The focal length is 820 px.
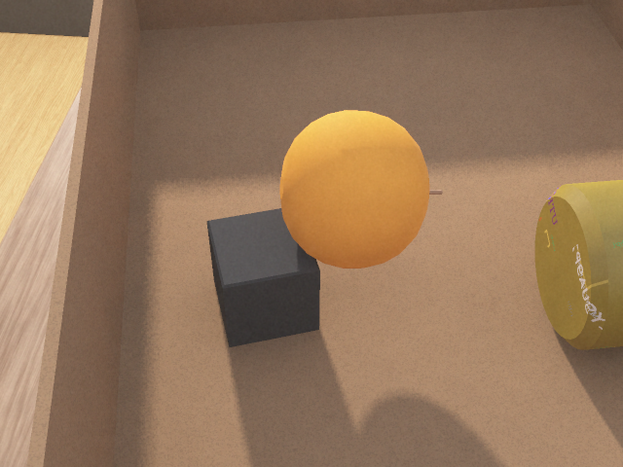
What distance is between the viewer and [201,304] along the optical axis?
476 millimetres

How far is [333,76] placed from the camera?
0.640 metres

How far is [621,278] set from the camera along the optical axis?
15.52 inches

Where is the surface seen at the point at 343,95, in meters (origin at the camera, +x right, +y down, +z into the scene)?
(0.024, -0.104, 0.622)

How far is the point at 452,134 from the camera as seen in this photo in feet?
1.930

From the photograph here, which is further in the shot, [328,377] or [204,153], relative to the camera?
[204,153]

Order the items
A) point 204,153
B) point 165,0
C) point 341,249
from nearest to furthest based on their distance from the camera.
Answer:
point 341,249 < point 204,153 < point 165,0

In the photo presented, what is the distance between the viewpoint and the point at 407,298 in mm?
479

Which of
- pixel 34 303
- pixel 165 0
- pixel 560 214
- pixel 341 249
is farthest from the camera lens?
pixel 165 0

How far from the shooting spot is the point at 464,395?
431mm

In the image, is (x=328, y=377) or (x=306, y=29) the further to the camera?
(x=306, y=29)

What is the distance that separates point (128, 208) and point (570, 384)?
0.948 ft

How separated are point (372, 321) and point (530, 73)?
0.931 ft

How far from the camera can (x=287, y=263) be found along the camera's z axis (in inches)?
16.87

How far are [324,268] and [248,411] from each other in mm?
108

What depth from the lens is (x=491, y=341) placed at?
0.456 metres

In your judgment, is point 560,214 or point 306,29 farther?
point 306,29

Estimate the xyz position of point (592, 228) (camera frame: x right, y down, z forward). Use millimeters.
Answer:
(137, -3, 401)

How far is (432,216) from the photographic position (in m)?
0.528

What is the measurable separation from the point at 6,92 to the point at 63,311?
6.185ft

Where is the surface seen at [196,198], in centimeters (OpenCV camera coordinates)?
(-7.6, -2.3, 54.0)

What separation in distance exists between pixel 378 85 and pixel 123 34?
0.193 m

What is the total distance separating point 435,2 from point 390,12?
0.039 metres
